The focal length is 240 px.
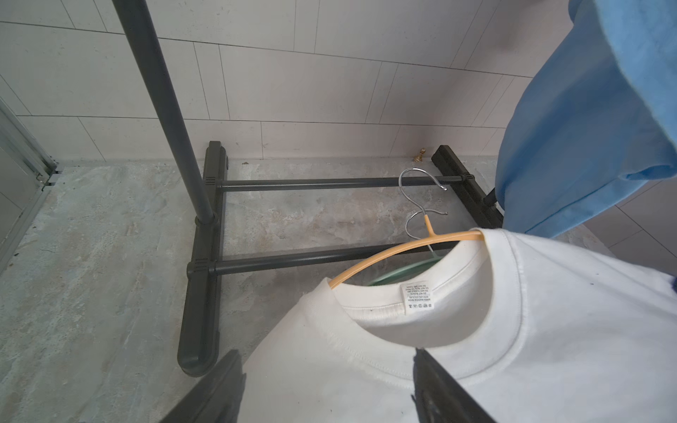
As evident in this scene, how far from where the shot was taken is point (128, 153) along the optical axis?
0.454m

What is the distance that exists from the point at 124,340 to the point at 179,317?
59 millimetres

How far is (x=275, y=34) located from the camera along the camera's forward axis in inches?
15.30

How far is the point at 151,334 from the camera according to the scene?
288 mm

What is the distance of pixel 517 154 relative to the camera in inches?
14.33

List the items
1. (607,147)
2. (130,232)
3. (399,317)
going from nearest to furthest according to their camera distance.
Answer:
(399,317)
(607,147)
(130,232)

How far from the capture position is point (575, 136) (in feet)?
0.878

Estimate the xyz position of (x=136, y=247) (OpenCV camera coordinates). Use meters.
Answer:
(-0.282, 0.035, 0.347)

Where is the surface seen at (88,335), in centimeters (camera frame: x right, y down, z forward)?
(-28.2, 12.5, 27.6)

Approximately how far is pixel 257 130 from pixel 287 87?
10.6 cm

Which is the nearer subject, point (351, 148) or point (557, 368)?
point (557, 368)

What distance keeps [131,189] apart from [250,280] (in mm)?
264

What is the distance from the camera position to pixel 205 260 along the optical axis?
32.2cm

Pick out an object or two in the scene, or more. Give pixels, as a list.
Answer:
- green hanger [403,275]

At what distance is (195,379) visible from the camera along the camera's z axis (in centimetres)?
27.1

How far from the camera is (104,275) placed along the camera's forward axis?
0.317 meters

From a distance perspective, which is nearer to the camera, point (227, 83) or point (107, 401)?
point (107, 401)

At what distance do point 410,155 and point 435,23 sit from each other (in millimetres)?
270
